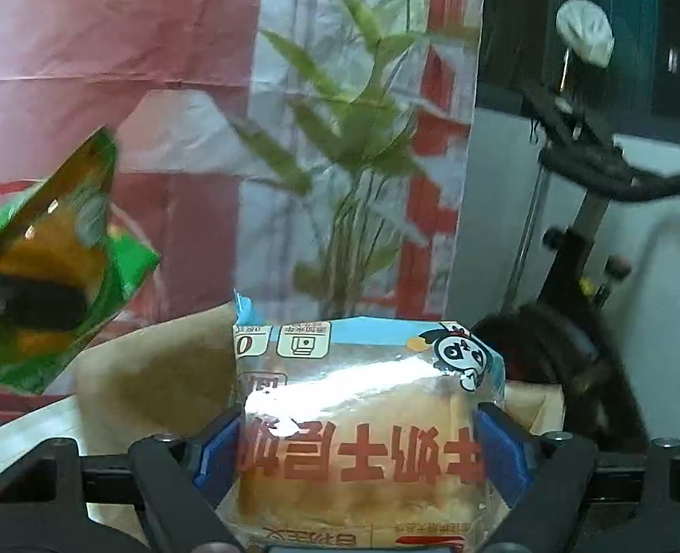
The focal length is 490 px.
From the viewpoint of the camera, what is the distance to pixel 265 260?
74.7 centimetres

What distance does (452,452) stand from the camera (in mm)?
107

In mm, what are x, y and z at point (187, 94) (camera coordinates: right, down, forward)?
(-209, -248, 626)

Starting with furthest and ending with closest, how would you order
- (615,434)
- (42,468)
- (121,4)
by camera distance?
(615,434)
(121,4)
(42,468)

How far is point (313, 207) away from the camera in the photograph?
751 mm

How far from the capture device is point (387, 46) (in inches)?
27.98

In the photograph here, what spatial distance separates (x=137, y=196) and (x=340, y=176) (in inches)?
12.02

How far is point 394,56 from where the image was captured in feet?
2.360

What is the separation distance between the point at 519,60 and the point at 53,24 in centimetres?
118.4

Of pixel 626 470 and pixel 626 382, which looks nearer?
pixel 626 470

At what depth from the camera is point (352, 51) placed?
694 millimetres

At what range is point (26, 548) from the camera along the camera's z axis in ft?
0.160

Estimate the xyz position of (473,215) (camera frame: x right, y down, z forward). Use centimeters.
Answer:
(35.2, -16.2, 127.6)

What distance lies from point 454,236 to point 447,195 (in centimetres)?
8.0

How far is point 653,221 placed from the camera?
99.9 centimetres

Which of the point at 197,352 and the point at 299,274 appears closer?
the point at 197,352

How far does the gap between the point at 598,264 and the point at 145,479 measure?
3.709ft

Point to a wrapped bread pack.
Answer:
(364, 423)

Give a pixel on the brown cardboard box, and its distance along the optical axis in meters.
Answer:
[151, 378], 0.337 meters
